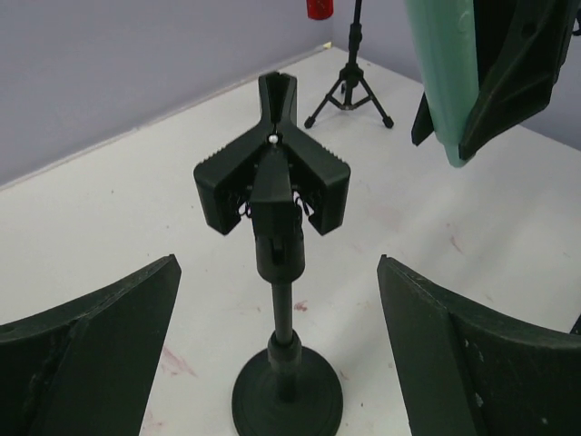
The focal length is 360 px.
Point 50,353 appears at a camera distance of 7.2 cm.
The distance from the camera to point 374,192 is 55.1 cm.
From point 131,280 to point 50,353 it is 4.5 cm.
